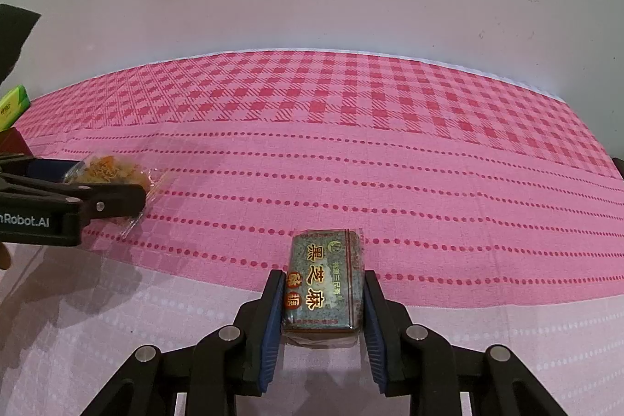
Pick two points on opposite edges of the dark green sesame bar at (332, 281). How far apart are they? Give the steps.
True size ~ 3.0 cm
Edges: (286, 280), (363, 282)
Size in pixels = sqrt((363 - 286)**2 + (282 - 280)**2) = 77 px
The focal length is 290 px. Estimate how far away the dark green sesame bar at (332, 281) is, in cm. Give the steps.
Distance = focal length * true size / size in pixels = 290 * 3.0 / 77 = 11.3 cm
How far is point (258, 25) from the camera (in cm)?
29.4
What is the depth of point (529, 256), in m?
0.133
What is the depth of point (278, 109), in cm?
22.0
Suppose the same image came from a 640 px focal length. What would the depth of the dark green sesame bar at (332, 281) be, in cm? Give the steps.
Distance = focal length * true size / size in pixels = 640 * 3.0 / 77 = 24.9 cm
